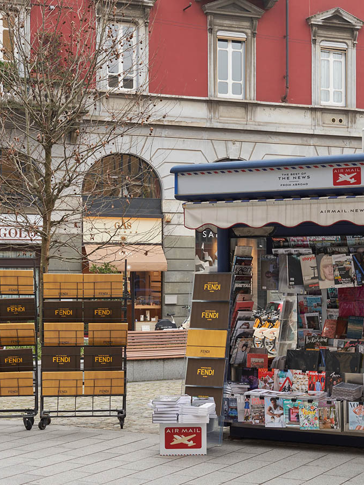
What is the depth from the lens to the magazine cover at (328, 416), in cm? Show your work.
Edge pixels: (328, 398), (328, 429)
Actual span across the view ≈ 31.6 cm
Apparent span = 429 − 398 = 31 px
Focal length ≈ 790 px
Distance = focal length × actual span ÷ apparent span = 790 × 31.6 ÷ 31 = 805.3 cm
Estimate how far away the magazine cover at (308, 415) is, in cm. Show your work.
Edge pixels: (308, 402), (308, 429)
Actual span across the view ≈ 28.6 cm
Apparent span = 429 − 402 = 27 px
Distance = focal length × actual span ÷ apparent span = 790 × 28.6 ÷ 27 = 836.8 cm
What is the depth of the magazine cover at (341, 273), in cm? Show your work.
Edge pixels: (341, 254), (345, 287)
Actual span across the view ≈ 36.3 cm
Apparent span = √((345 − 341)² + (287 − 254)²) = 33 px
Distance = focal length × actual span ÷ apparent span = 790 × 36.3 ÷ 33 = 869.0 cm
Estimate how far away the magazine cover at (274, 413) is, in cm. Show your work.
Edge pixels: (274, 396), (275, 427)
Actual span across the view ≈ 32.4 cm
Apparent span = √((275 − 274)² + (427 − 396)²) = 31 px
Distance = focal length × actual span ÷ apparent span = 790 × 32.4 ÷ 31 = 825.7 cm
